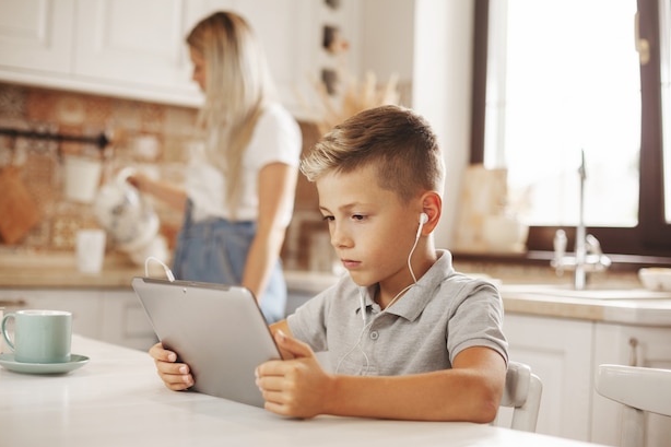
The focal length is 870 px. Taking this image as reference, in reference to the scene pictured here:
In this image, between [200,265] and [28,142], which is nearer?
[200,265]

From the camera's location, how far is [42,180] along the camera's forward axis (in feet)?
10.2

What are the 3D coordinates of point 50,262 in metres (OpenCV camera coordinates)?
(-1.01, 0.14, 3.10)

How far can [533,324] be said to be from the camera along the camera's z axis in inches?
83.3

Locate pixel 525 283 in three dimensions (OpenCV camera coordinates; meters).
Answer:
(0.61, 0.19, 2.80)

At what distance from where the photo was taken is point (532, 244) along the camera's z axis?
10.0 ft

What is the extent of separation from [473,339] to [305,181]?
2.58m

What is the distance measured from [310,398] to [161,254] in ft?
7.55

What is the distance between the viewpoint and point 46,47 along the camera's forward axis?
2790 millimetres

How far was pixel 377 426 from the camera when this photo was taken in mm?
911

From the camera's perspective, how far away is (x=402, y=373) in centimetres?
123

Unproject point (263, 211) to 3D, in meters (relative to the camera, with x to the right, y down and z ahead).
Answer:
(-0.17, -0.03, 2.10)

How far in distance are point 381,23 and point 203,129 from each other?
55.8 inches

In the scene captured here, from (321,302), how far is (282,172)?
74 centimetres

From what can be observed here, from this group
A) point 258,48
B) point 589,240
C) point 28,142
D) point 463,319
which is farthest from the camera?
point 28,142

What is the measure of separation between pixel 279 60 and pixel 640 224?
142cm

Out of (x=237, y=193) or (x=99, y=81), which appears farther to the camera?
(x=99, y=81)

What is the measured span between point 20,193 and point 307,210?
116 centimetres

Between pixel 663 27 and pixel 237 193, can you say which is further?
pixel 663 27

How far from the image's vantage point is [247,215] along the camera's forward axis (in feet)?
7.41

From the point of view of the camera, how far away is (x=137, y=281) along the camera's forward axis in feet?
3.73

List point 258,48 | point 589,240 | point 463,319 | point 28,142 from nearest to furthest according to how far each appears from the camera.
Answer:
point 463,319, point 258,48, point 589,240, point 28,142

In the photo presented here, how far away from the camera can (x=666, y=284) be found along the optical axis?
7.85 feet
